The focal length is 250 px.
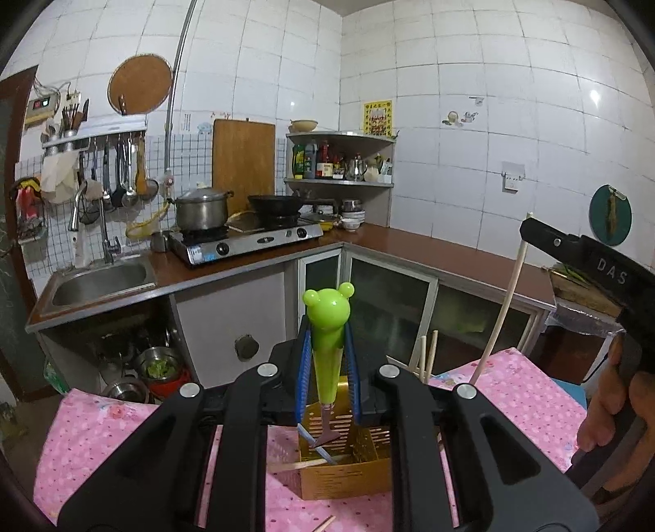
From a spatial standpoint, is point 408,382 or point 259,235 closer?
point 408,382

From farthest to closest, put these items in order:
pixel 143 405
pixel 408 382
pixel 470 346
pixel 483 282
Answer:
pixel 470 346 > pixel 483 282 > pixel 143 405 > pixel 408 382

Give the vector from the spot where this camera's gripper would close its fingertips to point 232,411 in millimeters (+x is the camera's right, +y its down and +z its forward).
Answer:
(-26, 7, -73)

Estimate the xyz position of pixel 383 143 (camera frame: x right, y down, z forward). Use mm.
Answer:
(395, -824, 1605)

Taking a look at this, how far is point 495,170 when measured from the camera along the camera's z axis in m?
1.188

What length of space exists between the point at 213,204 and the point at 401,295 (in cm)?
96.8

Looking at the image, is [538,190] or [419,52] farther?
[419,52]

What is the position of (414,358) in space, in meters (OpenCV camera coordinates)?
(0.455, 0.510, 1.203)

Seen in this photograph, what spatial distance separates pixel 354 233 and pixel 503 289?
38.27 inches

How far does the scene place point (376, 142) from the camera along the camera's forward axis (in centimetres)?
159.7

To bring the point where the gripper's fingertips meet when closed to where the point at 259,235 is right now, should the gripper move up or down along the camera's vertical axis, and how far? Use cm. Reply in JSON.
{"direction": "up", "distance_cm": 14.7}

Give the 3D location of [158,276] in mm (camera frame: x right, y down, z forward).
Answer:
(-635, 60, 798)

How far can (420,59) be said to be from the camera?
1.269m

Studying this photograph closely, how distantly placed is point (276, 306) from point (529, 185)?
5.164 ft

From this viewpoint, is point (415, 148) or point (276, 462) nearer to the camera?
point (276, 462)

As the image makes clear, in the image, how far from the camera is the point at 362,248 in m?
1.287

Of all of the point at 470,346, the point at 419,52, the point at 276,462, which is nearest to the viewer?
the point at 276,462

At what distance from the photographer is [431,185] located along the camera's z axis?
1518 mm

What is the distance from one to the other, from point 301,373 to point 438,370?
132.7cm

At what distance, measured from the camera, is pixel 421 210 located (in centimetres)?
161.0

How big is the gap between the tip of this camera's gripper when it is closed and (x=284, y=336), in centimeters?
129.8

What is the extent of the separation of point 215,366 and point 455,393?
1.200m

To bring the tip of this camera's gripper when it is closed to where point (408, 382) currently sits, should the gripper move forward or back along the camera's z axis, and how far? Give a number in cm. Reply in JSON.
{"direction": "back", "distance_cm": 5.9}

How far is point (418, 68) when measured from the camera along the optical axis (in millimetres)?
1305

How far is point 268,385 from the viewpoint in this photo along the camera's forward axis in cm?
7.2

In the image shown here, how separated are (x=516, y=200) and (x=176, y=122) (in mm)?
1951

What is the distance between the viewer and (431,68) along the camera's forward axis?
4.096 ft
